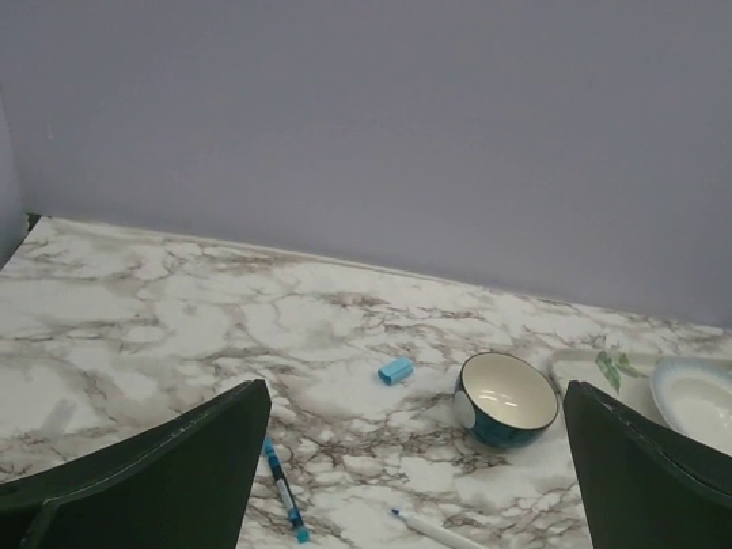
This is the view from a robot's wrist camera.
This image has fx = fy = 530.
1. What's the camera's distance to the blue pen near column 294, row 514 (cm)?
Roughly 45.6 cm.
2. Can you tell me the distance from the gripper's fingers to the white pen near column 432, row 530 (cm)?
The white pen near column 432, row 530 is 37.2 cm away.
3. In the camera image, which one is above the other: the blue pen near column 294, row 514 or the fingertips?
In the camera image, the fingertips are above the blue pen near column 294, row 514.
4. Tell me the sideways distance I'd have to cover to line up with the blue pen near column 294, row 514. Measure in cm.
That's 11.8 cm left.
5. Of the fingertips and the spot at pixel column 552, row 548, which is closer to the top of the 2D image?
The fingertips are closer to the top edge than the spot at pixel column 552, row 548.
